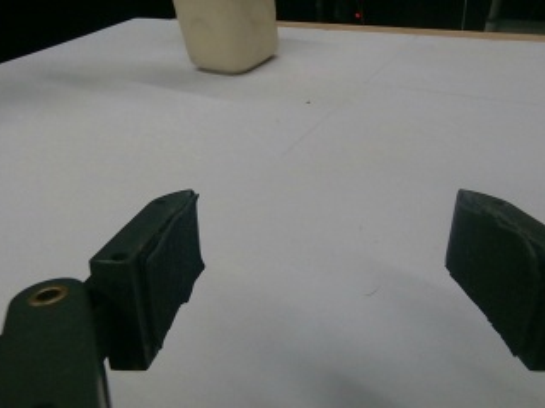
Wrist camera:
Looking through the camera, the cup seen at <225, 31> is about 350 millimeters away.
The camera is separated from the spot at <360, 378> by 131 millimeters.
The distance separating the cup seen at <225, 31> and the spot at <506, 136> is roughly 258 millimeters.
